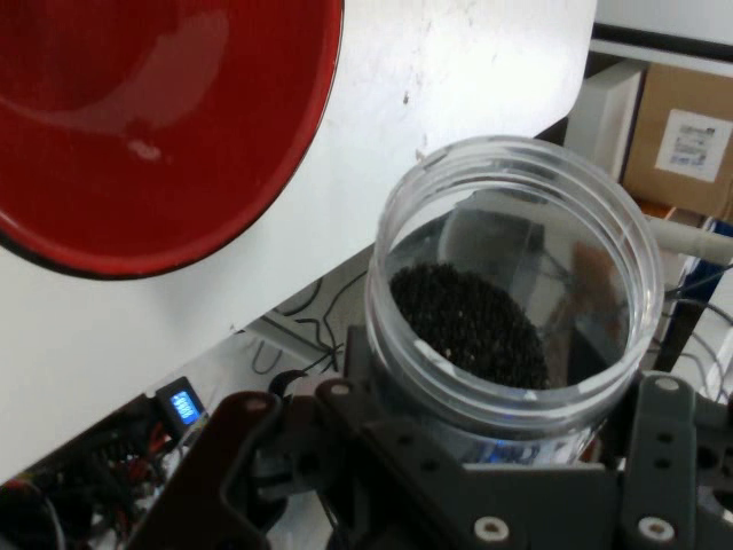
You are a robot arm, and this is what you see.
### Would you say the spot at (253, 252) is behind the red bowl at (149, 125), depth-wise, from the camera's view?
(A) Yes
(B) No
(A) Yes

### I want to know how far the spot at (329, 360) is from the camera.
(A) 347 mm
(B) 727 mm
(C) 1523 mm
(B) 727 mm

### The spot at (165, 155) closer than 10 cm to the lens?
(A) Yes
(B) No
(B) No

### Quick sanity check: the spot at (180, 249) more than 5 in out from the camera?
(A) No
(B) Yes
(B) Yes

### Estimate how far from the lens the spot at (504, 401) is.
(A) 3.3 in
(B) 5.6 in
(B) 5.6 in

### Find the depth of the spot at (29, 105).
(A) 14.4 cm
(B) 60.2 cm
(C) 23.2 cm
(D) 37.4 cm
(C) 23.2 cm

